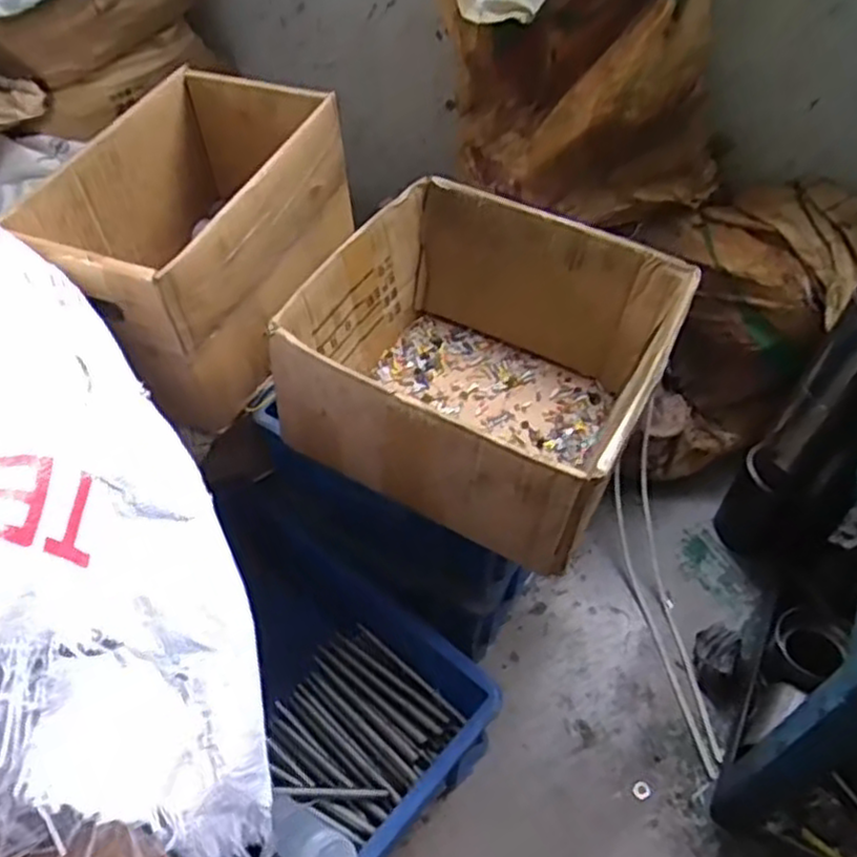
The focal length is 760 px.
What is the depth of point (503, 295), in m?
0.63
